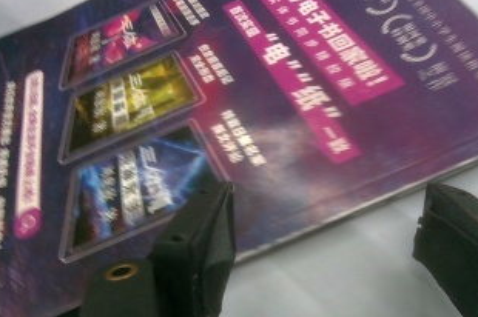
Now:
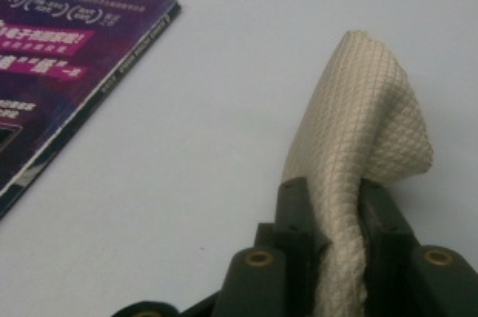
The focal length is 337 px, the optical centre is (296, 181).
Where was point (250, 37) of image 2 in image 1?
out of view
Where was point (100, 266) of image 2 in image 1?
hidden
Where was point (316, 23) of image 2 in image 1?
out of view
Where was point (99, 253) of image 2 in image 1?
hidden
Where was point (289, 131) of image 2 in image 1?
out of view
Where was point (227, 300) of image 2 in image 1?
on the gripper
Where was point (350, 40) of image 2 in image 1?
out of view
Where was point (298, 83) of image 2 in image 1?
out of view
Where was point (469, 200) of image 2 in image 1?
out of view
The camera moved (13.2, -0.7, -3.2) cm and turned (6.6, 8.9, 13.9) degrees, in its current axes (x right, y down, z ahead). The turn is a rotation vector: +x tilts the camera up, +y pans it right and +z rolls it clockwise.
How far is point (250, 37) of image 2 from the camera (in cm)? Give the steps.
Same point in image 1: out of view, so can't triangulate
Depth by eye ≈ 20.3 cm
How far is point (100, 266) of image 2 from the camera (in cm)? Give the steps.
Same point in image 1: hidden, so can't triangulate
Depth by eye ≈ 14.3 cm
